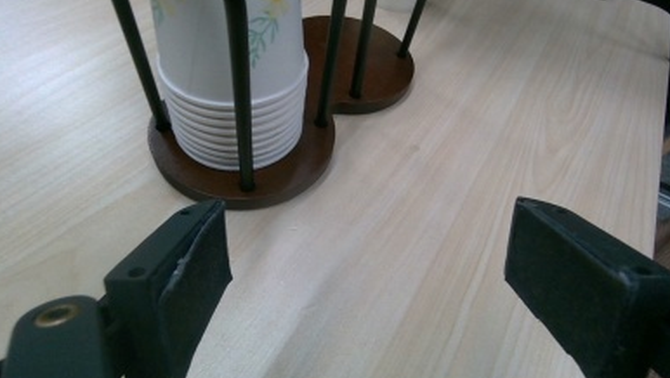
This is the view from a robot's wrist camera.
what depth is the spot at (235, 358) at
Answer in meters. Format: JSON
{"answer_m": 0.157}
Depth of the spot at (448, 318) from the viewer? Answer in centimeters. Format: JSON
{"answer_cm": 17.9}
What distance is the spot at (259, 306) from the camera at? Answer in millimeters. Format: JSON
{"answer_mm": 171}
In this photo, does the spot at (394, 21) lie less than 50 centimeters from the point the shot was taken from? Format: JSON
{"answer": true}
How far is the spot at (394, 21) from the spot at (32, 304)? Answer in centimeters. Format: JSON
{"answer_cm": 32.7}
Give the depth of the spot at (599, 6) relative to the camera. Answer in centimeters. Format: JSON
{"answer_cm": 41.8}
